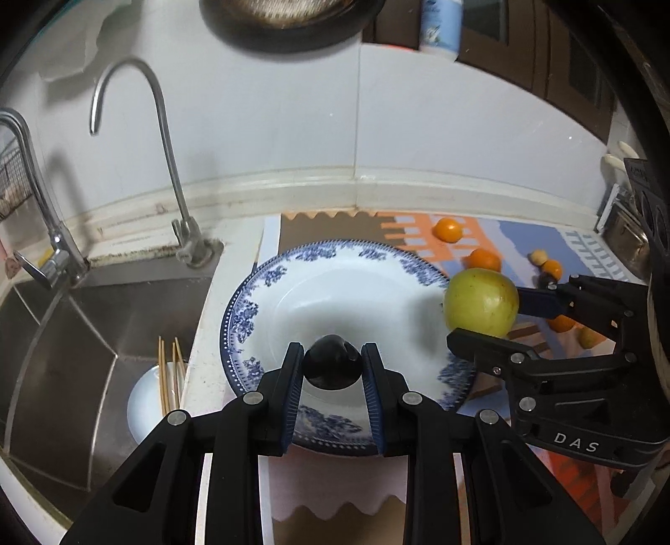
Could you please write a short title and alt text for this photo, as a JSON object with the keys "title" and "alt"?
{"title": "Grippers at Work by the Kitchen Sink", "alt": "Black robotic grippers hold a glossy dark item and a yellow-green fruit near a patterned plate on a kitchen counter beside a metal sink."}
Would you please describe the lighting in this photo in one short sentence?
The scene is evenly and fairly brightly lit, with soft shadows on the wall.
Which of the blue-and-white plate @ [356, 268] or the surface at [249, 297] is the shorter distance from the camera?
The surface at [249, 297].
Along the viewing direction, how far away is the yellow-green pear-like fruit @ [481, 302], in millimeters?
Approx. 125 millimetres.
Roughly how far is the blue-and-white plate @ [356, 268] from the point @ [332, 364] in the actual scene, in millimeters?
Approx. 168 millimetres.
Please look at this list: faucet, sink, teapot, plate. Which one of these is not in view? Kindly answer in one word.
Teapot
